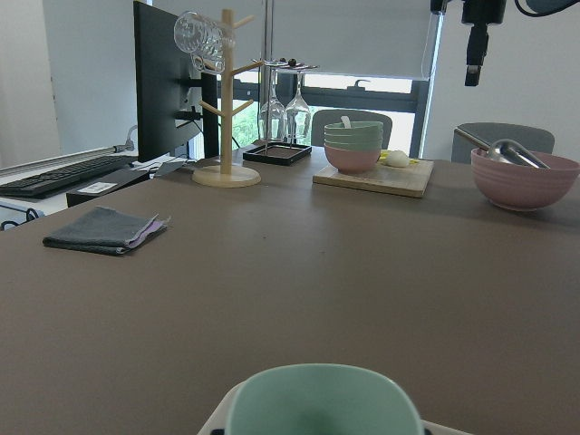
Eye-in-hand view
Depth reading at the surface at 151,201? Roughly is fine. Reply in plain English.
The estimated depth of the surface at 151,201 from the camera is 74 centimeters.

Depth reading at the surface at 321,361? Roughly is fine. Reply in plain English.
The estimated depth of the surface at 321,361 from the camera is 37 centimeters.

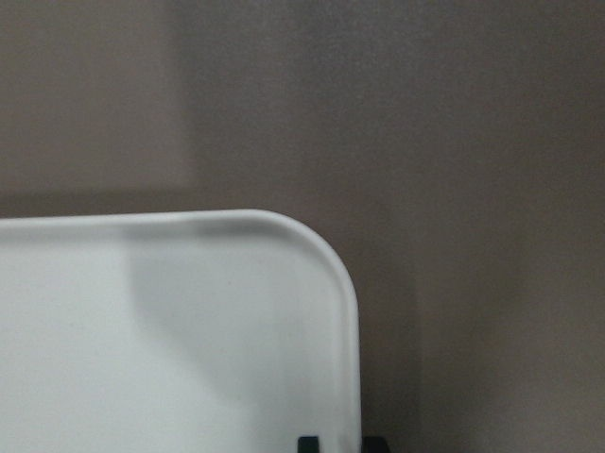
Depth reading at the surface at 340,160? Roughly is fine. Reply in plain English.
The estimated depth of the surface at 340,160 from the camera is 15 centimeters.

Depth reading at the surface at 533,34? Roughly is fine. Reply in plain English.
The estimated depth of the surface at 533,34 from the camera is 13 centimeters.

